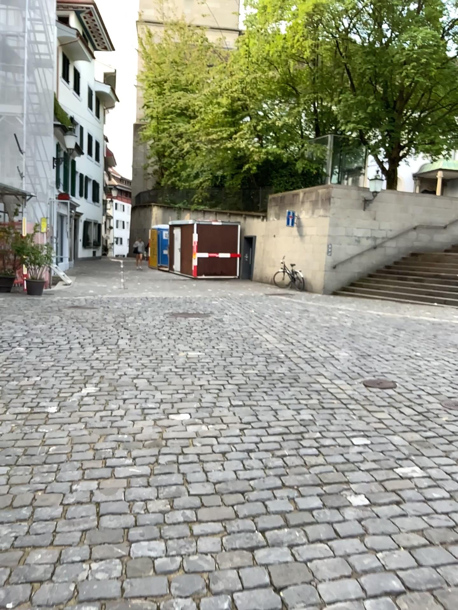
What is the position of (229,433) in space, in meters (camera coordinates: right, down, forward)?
(-0.01, 0.90, 3.51)

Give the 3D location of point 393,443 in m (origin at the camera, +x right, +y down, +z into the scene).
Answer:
(1.08, 0.92, 3.37)

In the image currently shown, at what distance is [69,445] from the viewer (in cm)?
324

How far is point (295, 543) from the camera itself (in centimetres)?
224

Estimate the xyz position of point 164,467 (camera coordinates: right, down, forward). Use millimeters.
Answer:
(-380, 954, 2975)

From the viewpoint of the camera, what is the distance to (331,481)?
9.23 ft

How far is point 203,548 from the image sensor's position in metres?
2.20

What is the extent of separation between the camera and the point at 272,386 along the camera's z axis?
15.4ft

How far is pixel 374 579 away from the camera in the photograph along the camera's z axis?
79.4 inches

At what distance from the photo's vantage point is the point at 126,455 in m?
3.12

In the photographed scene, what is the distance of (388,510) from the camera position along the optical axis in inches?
99.3

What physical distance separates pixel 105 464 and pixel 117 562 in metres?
0.93

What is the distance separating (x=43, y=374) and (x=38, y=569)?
2.98 metres

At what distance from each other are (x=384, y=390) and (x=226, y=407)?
1.51 m

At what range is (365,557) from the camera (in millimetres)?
2150

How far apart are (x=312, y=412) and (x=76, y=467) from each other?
185 centimetres
